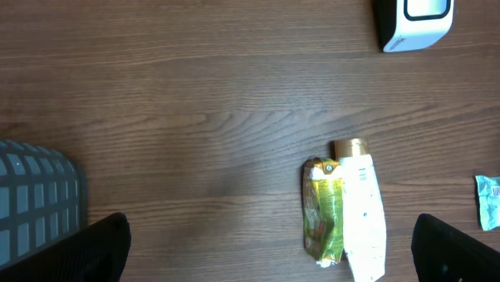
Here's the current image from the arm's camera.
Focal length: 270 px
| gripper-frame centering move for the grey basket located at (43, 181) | left by 236 mm, then down by 98 mm |
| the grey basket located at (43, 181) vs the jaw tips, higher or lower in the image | higher |
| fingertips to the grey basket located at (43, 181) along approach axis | 159 mm |
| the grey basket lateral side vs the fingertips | left |
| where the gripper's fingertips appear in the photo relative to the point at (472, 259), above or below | above |
